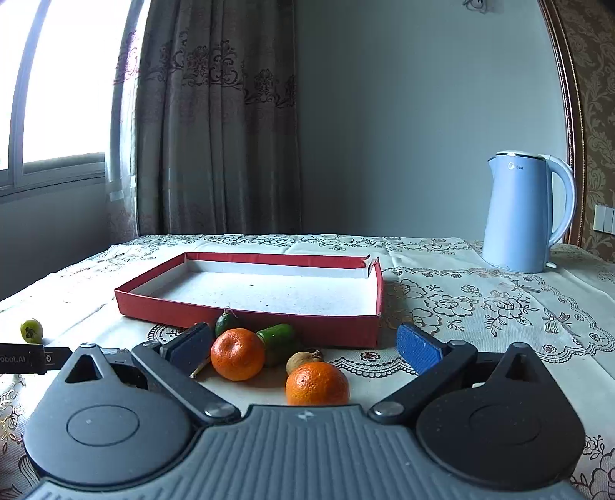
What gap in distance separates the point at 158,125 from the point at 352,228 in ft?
3.004

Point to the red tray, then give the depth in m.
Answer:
(245,315), 0.258 m

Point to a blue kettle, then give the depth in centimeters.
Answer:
(524, 212), 41.1 centimeters

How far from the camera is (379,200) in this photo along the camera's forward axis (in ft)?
3.924

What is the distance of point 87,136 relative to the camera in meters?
0.737

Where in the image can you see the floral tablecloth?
[480, 307]

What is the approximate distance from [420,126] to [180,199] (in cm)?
94.9

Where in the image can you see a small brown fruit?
(299,359)

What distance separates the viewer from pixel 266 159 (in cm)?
124.7

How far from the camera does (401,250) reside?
57.5 centimetres

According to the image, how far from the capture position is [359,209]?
4.140 feet

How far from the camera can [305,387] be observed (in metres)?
0.168

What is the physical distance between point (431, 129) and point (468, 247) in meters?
0.646

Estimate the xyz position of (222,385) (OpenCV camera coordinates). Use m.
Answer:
(-0.067, 0.106, 0.211)

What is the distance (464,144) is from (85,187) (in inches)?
54.47

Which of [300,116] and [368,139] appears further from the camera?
[300,116]

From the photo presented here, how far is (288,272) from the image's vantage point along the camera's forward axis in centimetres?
44.0

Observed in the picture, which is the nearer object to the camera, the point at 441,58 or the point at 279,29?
the point at 441,58

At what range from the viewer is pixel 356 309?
0.335m

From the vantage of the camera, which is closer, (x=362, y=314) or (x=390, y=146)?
(x=362, y=314)

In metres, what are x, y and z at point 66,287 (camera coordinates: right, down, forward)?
(-0.426, 0.056, 0.383)
